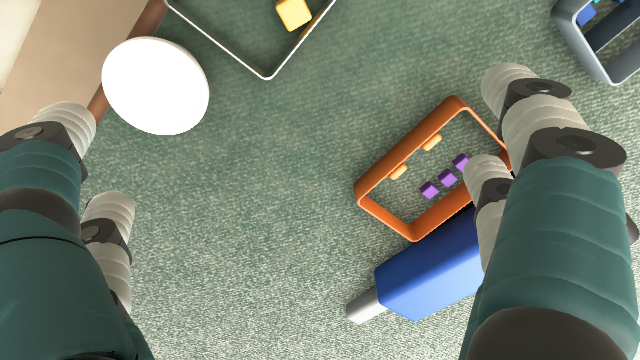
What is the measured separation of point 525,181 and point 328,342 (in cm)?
68.6

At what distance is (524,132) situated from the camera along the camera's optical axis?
0.288 feet

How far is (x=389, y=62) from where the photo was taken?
0.385 metres

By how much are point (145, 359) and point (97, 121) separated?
0.393m

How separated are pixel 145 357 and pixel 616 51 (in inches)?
20.48

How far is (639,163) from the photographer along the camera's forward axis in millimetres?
498

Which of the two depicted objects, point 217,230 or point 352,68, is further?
point 217,230

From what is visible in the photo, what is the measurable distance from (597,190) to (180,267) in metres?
0.549

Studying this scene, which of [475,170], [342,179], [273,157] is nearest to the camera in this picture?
[475,170]

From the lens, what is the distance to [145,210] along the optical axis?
1.533 ft

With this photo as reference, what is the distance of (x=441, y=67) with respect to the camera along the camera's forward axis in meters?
0.393

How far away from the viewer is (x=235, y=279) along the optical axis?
22.00 inches

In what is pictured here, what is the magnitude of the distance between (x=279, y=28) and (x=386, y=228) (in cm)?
30.9

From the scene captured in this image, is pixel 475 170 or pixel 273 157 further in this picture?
pixel 273 157

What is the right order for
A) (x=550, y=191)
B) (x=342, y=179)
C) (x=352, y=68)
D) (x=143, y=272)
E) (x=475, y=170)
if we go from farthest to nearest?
(x=143, y=272) > (x=342, y=179) > (x=352, y=68) > (x=475, y=170) > (x=550, y=191)

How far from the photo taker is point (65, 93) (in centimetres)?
110.9

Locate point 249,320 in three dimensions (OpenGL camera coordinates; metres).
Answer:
(-0.121, -0.242, -0.622)

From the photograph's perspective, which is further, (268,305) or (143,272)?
(268,305)

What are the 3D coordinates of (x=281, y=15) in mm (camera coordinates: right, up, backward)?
(-35, 151, -331)

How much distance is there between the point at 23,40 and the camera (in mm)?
1025

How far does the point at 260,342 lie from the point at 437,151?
0.470 m

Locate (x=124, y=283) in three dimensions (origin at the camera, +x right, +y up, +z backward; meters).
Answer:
(-0.058, -0.031, -0.108)

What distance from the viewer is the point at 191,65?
33.0cm
